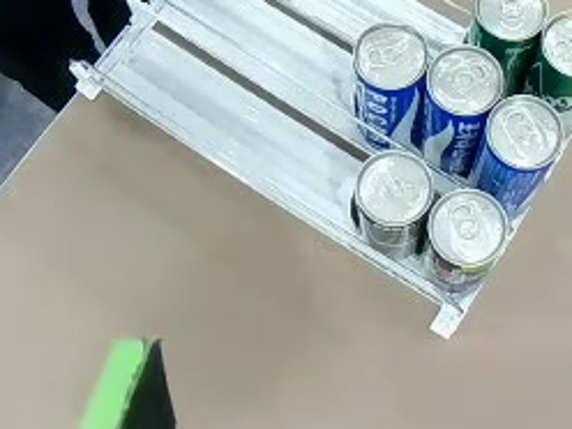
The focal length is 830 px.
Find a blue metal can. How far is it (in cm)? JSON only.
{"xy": [467, 79], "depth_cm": 54.9}
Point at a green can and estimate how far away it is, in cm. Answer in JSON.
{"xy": [508, 3], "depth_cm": 57.3}
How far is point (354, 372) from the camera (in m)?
0.609
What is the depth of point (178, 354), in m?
0.611
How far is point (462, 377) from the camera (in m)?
0.610
